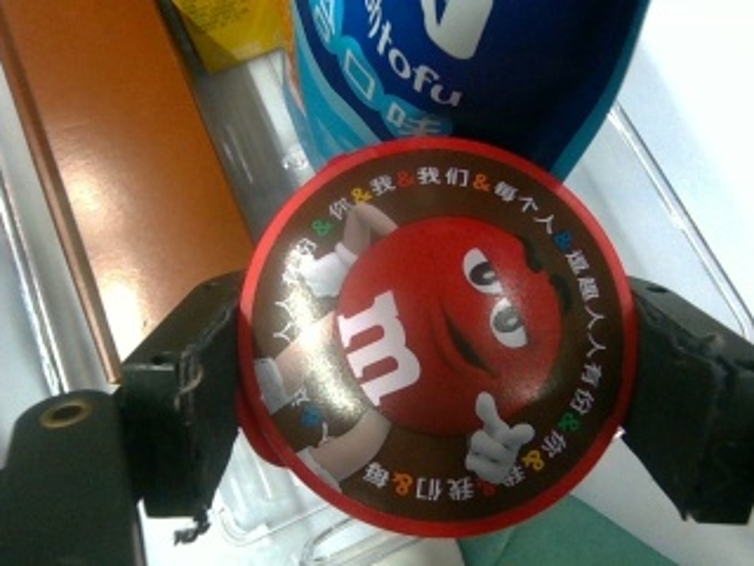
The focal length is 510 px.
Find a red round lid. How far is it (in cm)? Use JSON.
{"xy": [439, 317], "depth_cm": 8.7}
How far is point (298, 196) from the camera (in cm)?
8.7
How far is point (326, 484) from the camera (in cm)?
8.4
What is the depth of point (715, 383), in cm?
6.8
